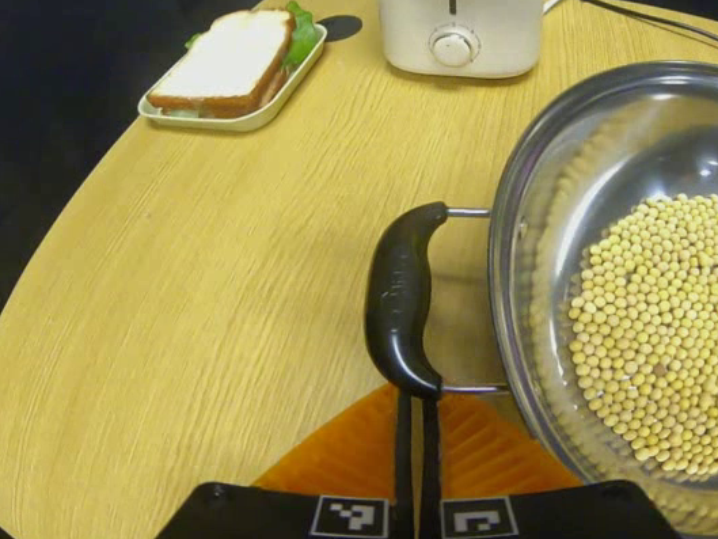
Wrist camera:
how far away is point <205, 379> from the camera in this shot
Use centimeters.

Roughly 20 cm.

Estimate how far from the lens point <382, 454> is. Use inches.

Roughly 4 in from the viewpoint.

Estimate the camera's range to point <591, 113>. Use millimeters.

Close to 164 mm.

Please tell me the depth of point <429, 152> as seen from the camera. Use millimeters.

The depth is 251 mm.

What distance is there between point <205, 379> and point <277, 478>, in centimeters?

About 12 cm.

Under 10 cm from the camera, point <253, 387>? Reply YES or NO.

NO

